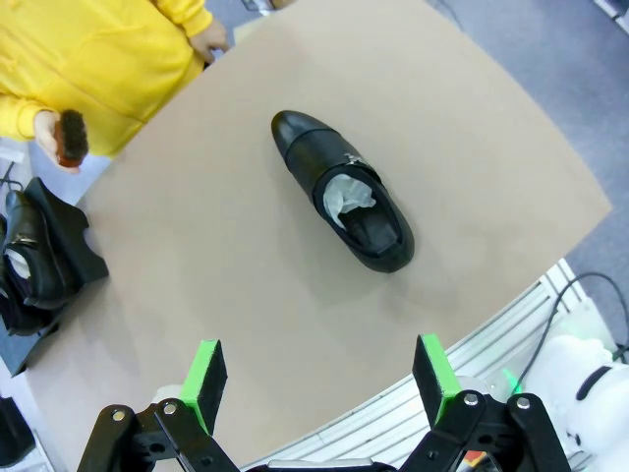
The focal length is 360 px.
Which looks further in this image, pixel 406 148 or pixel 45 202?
pixel 45 202

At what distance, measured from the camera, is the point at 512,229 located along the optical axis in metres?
0.416

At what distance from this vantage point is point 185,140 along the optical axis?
0.567m

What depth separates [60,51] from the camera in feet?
1.501

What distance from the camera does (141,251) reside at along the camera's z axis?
1.866ft

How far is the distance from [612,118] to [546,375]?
1.379 metres

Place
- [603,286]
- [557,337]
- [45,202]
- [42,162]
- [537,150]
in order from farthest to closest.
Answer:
[42,162] > [603,286] > [45,202] > [557,337] > [537,150]

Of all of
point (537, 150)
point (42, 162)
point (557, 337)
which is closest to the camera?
point (537, 150)

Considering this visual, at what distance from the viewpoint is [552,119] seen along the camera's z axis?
1182 millimetres

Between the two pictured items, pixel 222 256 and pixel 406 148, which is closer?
pixel 406 148

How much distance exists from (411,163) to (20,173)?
289.6 cm

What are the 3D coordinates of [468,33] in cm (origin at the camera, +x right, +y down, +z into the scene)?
(69.4, -94.6, 131.9)

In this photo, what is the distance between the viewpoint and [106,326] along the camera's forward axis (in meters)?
0.577

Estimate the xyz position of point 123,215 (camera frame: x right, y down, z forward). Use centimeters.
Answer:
(-35.1, -5.0, 58.9)

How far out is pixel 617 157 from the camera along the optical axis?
107.8 cm

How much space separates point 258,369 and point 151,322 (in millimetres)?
208

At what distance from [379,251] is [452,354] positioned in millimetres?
287

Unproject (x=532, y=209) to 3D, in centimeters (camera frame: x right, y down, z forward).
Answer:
(28.6, -4.4, 41.0)

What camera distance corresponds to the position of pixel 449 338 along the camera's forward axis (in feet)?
1.390

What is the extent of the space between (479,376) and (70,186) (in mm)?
2421

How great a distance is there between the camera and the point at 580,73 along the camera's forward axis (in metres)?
1.151

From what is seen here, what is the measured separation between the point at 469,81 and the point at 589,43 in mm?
1476

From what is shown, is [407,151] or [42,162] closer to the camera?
[407,151]
